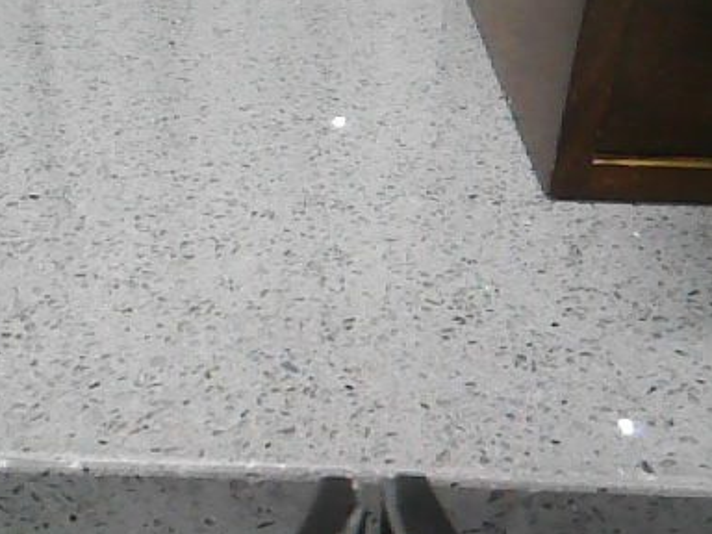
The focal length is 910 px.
please estimate depth for point (596, 438)
[cm]

19.6 cm

Give the depth of point (286, 418) relative to the camera. [cm]

19.8 cm

From the camera, how far is point (484, 492) in cm?

18.6 cm

So how far away from us is point (175, 362) in this picture in cm?

21.1 cm

